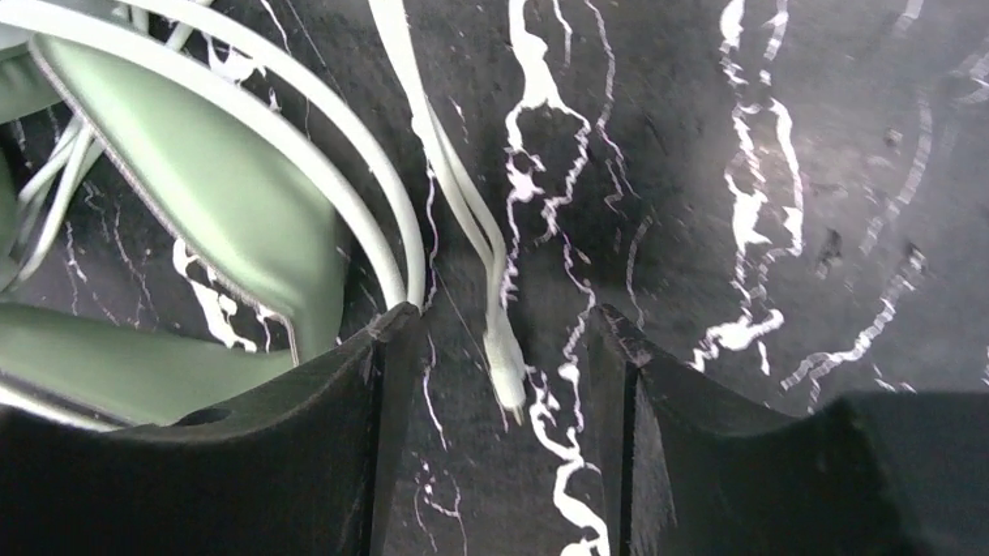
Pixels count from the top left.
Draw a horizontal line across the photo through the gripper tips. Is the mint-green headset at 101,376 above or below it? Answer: In the photo, the mint-green headset at 101,376 is below the gripper tips.
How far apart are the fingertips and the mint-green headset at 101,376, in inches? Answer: It's 5.8 inches.
